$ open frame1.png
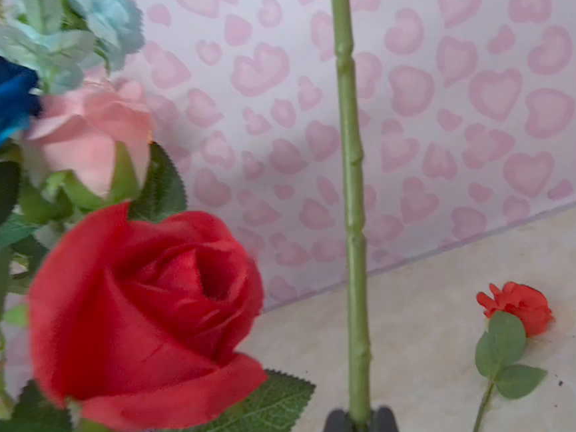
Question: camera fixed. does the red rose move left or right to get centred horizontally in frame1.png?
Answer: right

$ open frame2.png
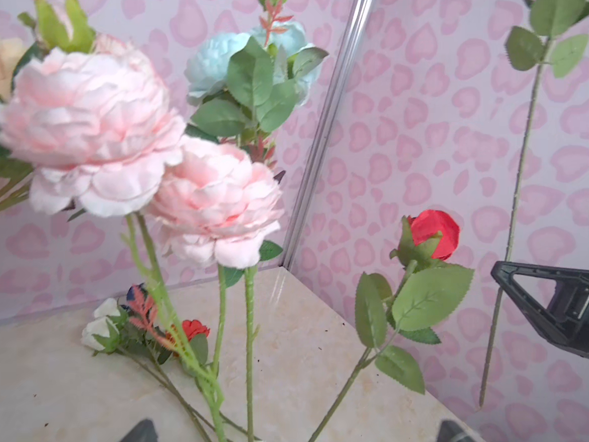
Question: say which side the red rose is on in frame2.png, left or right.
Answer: right

